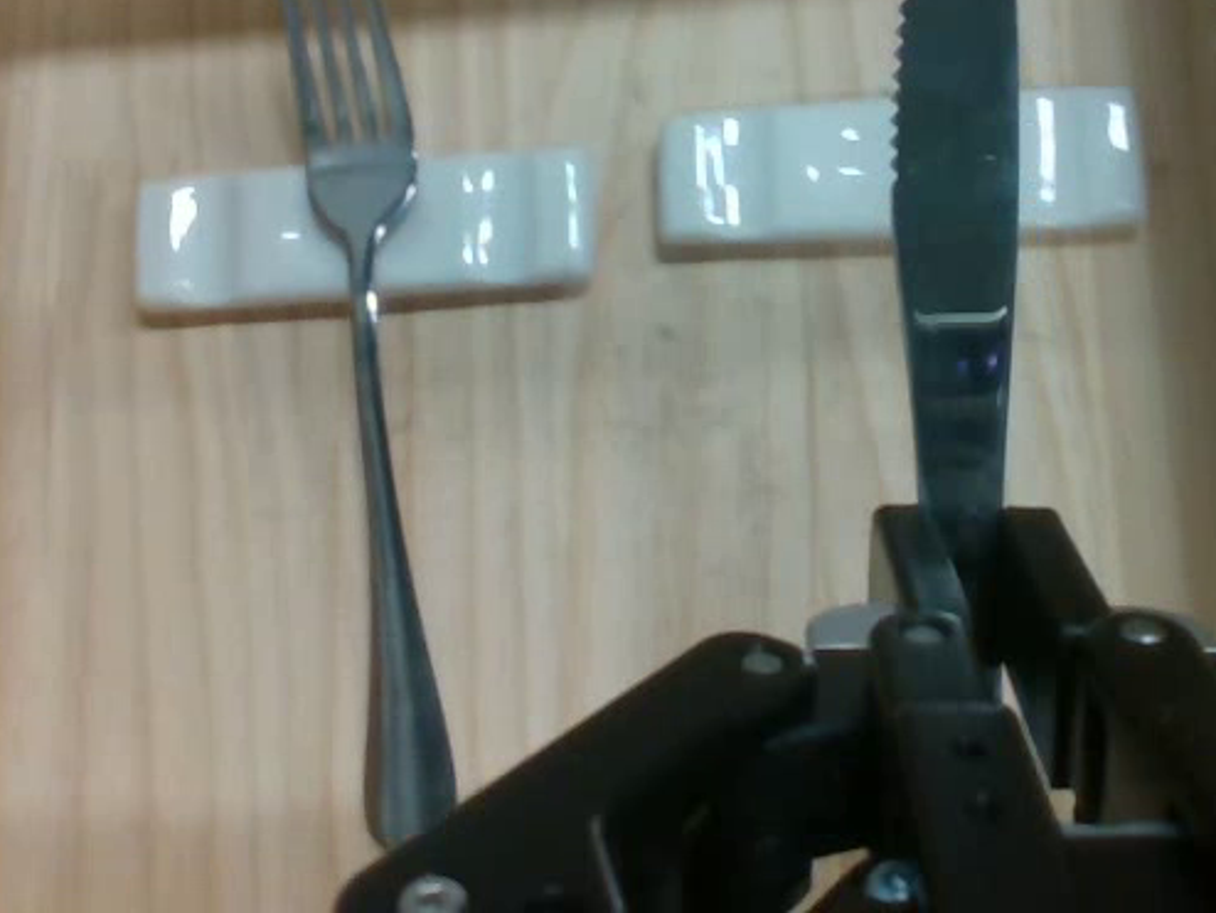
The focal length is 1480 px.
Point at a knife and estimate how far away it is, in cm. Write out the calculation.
Pixel: (956, 153)
Opposite edges: (894, 164), (1017, 164)
Apparent size = 1017 - 894 = 123 px
Actual size ≈ 1.4 cm
Distance from the camera = focal length × actual size / apparent size = 1480 × 1.4 / 123 = 16.8 cm
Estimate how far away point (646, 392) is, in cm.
34.0
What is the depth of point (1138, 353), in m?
0.331
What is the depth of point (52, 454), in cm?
35.1
